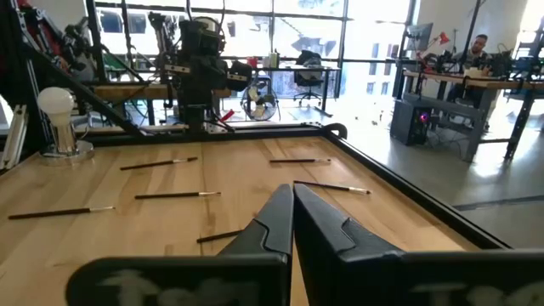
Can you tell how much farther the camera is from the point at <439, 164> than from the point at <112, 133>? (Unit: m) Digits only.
2.11

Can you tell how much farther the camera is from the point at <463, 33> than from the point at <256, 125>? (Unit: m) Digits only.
2.64

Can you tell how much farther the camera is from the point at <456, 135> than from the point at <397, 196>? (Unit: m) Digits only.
2.90

